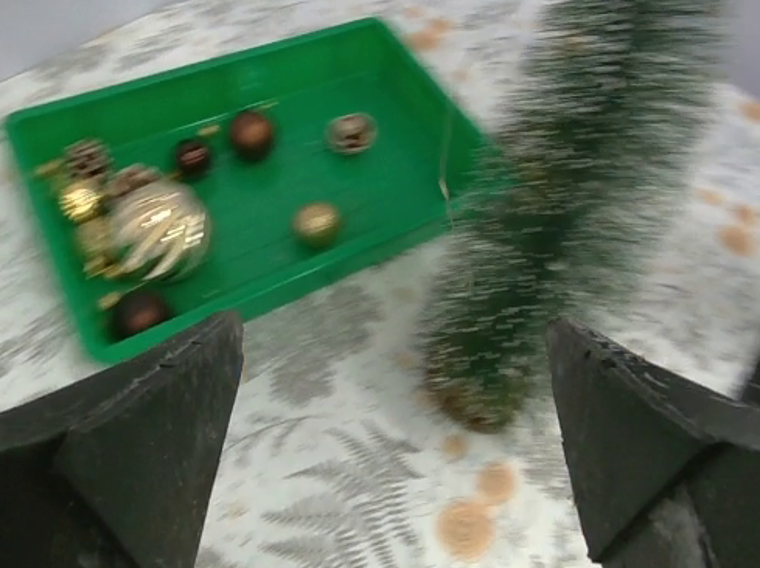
Horizontally, is the gripper on the left of the brown ball at pixel (252, 131)? (Y/N) Answer: N
Considering the location of the brown ball at pixel (252, 131), what displacement along the camera's left/right, up/down and forward/back would the gold ball at pixel (314, 221) need to reach it? Roughly is fine. Answer: left 61 mm, then up 82 mm, then forward 37 mm
